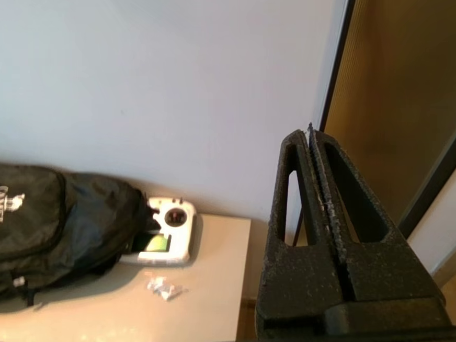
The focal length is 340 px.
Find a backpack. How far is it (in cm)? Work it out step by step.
Location: (54, 222)
Opposite edges: (39, 290), (55, 170)
Size in pixels = sqrt((55 - 39)^2 + (290 - 170)^2) = 121 px
Actual size ≈ 26.8 cm
Depth = focal length * actual size / size in pixels = 340 * 26.8 / 121 = 75.3 cm
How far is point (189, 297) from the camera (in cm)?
73.5
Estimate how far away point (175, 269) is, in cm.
77.6
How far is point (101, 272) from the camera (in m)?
0.715
